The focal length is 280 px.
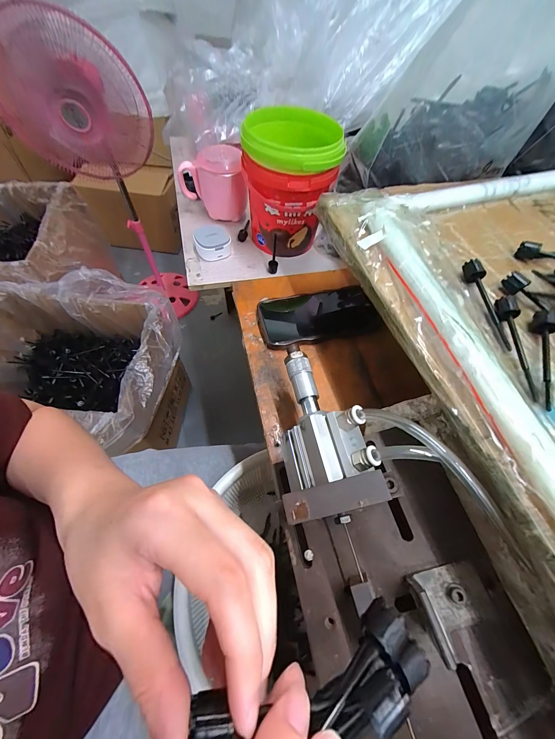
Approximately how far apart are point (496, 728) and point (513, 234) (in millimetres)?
398

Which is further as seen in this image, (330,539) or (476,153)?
(476,153)

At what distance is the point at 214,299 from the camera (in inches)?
53.46

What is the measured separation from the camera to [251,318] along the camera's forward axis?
388 mm

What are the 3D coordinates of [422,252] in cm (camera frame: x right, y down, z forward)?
(13.1, -10.6, 25.0)

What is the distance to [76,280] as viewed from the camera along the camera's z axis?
2.284 ft

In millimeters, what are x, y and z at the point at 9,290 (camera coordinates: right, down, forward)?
(-682, -202, 705)

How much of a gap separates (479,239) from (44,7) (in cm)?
94.6

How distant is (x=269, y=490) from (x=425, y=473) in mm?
360

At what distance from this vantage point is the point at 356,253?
268 millimetres

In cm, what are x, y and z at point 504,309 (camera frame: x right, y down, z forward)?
(17.8, -4.7, 21.8)

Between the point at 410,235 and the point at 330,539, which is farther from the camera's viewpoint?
the point at 410,235

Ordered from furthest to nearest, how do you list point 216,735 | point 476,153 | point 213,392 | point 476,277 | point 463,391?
point 213,392 > point 476,153 > point 476,277 > point 463,391 > point 216,735

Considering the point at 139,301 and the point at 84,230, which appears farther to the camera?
the point at 84,230

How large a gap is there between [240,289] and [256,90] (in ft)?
1.35

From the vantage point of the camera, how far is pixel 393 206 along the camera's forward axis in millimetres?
277

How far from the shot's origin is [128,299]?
739 mm

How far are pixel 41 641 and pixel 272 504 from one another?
368 millimetres

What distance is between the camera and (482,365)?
186mm

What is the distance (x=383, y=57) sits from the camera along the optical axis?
0.39 metres

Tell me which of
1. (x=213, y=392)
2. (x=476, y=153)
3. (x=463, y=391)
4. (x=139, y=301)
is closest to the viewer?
(x=463, y=391)

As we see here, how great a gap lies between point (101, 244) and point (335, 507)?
1.26 metres

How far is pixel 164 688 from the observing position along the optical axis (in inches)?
3.95
